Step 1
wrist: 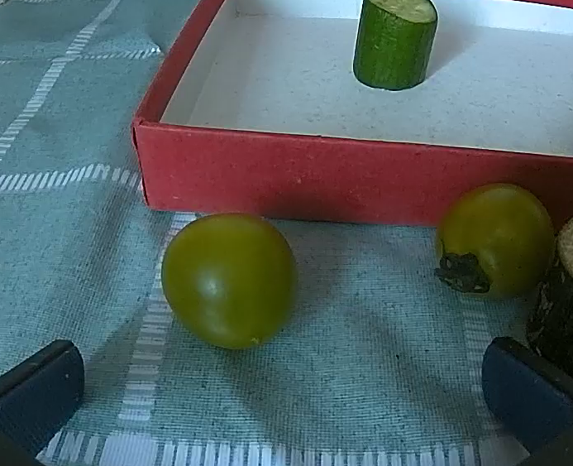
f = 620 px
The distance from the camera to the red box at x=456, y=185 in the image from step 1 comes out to 7.2 inches.
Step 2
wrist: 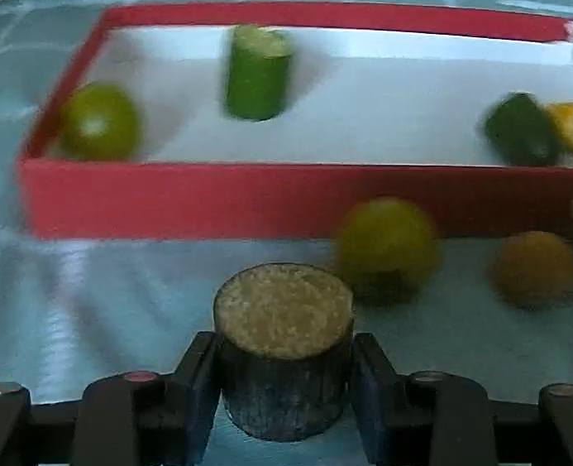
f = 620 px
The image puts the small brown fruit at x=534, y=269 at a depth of 7.5 inches.
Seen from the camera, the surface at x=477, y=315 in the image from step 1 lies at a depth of 6.8 inches.
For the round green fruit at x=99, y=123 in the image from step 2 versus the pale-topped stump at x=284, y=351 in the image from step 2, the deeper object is the round green fruit.
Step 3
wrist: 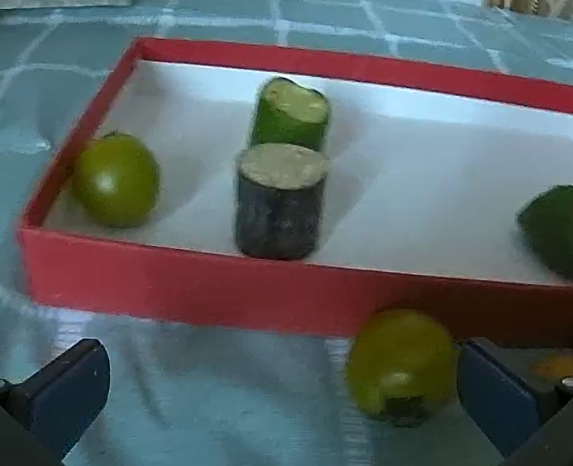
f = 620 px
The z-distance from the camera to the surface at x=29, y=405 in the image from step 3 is 3.8 inches.
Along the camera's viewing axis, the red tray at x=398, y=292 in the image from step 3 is 7.7 inches out.
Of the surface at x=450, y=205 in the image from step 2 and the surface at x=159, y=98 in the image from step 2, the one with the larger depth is the surface at x=159, y=98 in the image from step 2.
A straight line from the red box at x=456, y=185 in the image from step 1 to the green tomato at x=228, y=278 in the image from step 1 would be 3.1 inches long.
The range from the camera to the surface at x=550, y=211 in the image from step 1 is 7.3 inches.
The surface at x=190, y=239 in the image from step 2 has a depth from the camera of 8.8 inches.
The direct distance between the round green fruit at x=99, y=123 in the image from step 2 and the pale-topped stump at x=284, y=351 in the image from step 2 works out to 5.9 inches.
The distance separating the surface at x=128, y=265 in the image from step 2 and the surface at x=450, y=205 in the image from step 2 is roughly 4.6 inches.
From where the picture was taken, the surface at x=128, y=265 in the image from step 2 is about 8.3 inches away.
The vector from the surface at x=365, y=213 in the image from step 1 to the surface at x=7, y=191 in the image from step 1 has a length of 5.2 inches.
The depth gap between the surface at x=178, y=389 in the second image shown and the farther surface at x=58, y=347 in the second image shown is 2.7 inches.
